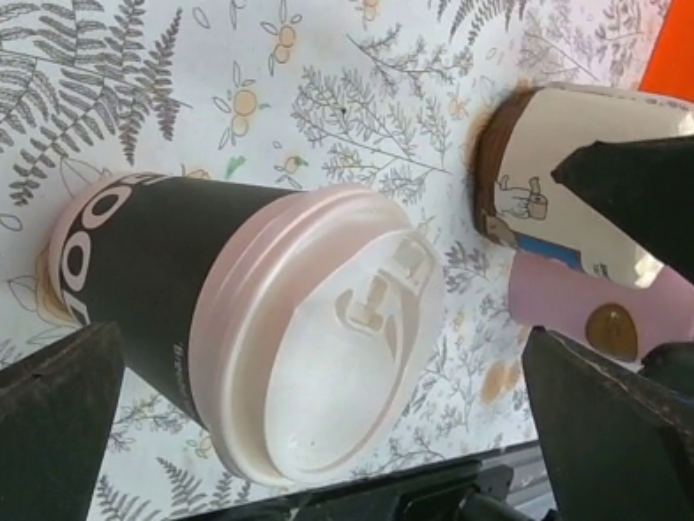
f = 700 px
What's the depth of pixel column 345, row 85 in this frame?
13.5 inches.
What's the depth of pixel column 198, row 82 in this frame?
10.8 inches.
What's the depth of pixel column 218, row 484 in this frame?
13.7 inches.
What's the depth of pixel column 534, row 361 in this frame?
5.7 inches.
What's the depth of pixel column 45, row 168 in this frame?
9.2 inches.
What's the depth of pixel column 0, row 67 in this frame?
8.4 inches.
